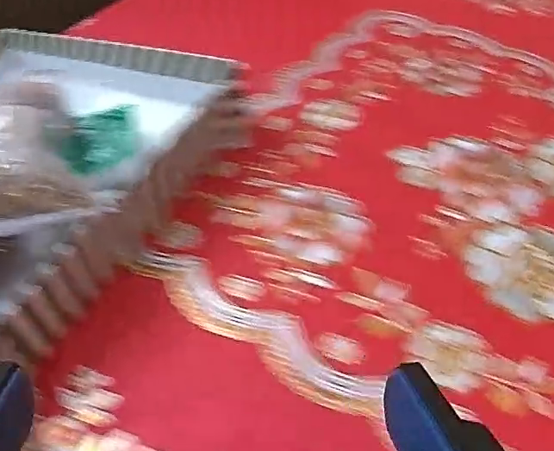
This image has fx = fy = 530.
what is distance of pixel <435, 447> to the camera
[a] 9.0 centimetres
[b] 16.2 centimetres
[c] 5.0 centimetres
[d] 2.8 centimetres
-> a
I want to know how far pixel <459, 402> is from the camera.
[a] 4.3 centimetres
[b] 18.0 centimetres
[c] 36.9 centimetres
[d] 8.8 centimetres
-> b
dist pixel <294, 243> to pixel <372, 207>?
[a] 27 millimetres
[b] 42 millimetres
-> b
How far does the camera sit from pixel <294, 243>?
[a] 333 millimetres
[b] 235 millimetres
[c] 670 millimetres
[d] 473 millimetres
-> b
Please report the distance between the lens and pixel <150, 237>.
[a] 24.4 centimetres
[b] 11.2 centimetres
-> a
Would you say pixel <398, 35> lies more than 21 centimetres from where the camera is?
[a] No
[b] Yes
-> b
